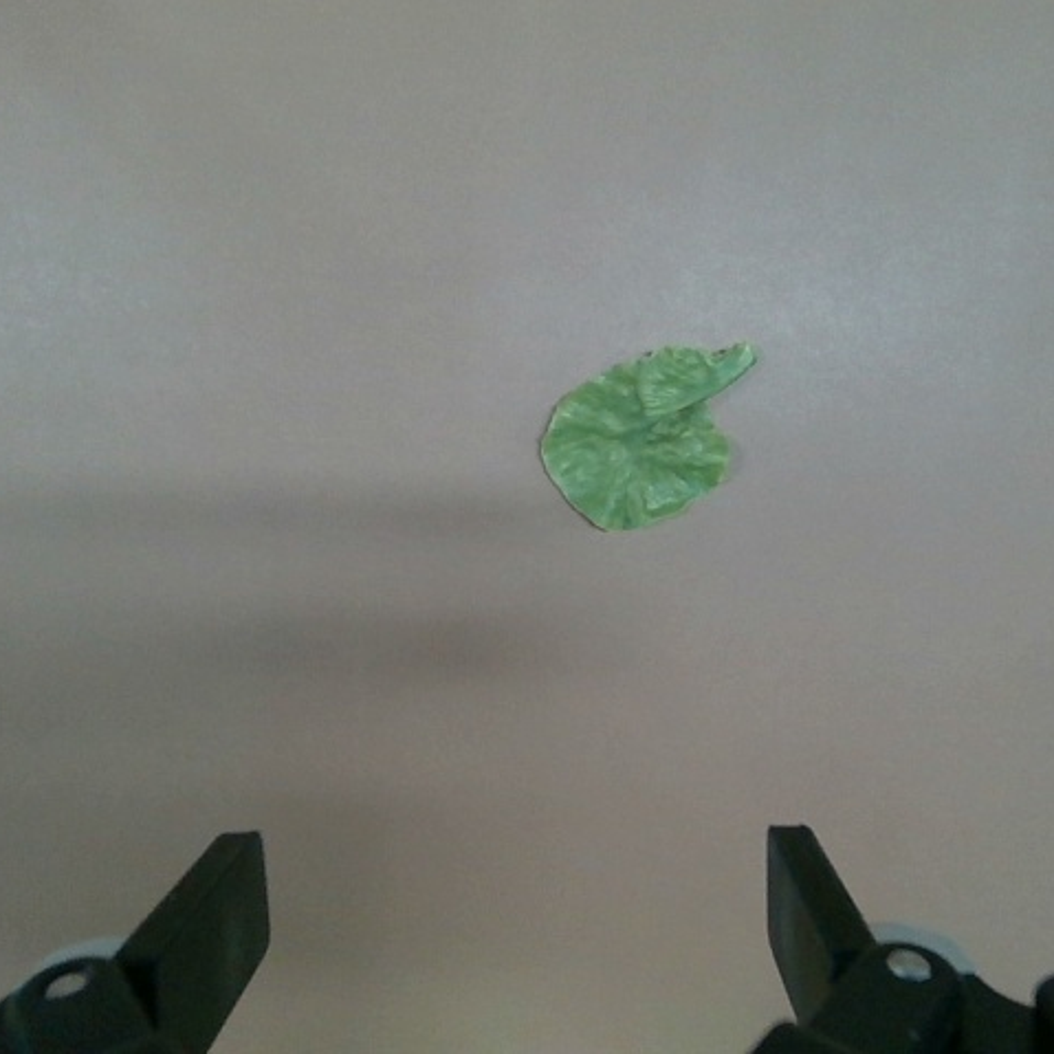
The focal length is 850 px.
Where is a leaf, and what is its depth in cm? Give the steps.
Location: (637, 447)
Endpoints: (631, 362), (685, 504)
Size in pixels = √((685 − 631)² + (504 − 362)²) = 152 px
Actual size ≈ 9.7 cm
Distance = focal length × actual size ÷ size in pixels = 850 × 9.7 ÷ 152 = 54.2 cm
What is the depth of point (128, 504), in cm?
56.8
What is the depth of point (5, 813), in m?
0.61
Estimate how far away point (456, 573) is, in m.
0.57
